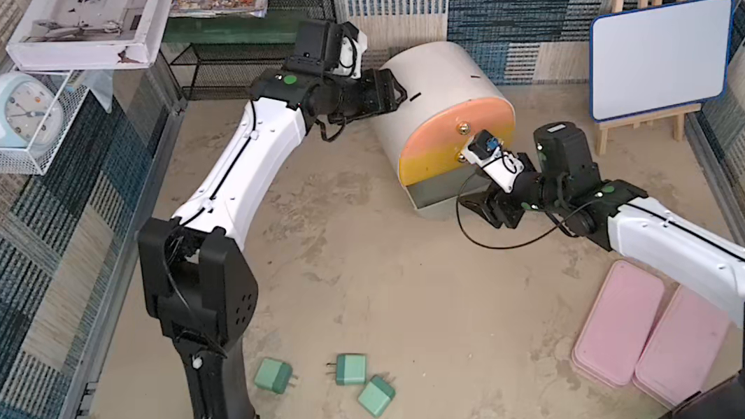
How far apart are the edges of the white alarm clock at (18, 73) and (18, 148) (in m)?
0.095
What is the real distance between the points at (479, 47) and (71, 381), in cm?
98.9
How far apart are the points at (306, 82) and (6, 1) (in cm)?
48.9
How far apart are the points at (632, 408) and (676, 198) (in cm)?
41.6
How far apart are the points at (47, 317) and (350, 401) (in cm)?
48.8
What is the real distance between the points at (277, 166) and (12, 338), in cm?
51.7
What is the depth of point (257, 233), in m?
1.000
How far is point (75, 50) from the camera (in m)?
0.714
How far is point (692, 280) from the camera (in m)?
0.535
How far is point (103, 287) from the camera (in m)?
0.978
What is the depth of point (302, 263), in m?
0.968
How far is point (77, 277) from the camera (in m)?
0.907
